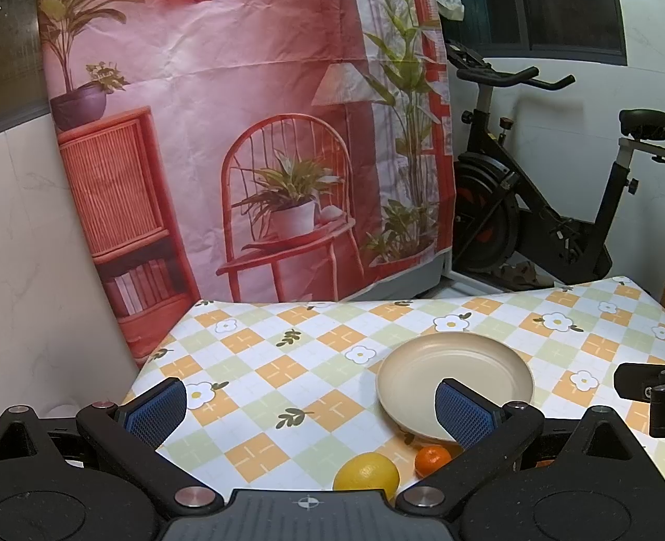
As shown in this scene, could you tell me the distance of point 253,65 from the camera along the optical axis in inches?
33.14

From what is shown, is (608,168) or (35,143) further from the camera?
(608,168)

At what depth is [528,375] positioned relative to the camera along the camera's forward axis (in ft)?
1.388

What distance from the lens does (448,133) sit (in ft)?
4.383

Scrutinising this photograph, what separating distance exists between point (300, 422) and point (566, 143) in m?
1.493

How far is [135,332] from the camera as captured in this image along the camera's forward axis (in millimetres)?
840

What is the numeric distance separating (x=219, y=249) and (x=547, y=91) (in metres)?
1.393

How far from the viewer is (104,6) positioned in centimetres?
57.8

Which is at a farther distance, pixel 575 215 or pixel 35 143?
pixel 575 215

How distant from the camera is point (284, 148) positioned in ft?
3.174

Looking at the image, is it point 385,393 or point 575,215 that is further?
point 575,215

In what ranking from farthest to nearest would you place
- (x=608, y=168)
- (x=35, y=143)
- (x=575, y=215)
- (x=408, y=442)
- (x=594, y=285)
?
(x=575, y=215) → (x=608, y=168) → (x=35, y=143) → (x=594, y=285) → (x=408, y=442)

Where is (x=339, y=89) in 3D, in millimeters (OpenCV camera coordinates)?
(24, -508, 1010)

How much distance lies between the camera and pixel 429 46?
3.827 ft

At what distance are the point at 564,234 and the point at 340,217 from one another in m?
0.722

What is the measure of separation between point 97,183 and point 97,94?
0.195 meters

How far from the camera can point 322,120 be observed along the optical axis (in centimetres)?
101.1

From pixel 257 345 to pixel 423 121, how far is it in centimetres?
101.1

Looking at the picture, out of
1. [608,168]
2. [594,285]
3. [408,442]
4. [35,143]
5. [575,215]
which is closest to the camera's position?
[408,442]

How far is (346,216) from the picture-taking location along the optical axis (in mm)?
1160

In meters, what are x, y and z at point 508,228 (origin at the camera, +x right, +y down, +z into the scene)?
(0.683, -0.169, 1.396)

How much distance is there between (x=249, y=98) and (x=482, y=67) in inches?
36.32

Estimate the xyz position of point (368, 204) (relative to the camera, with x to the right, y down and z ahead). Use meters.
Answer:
(0.114, -0.206, 1.205)
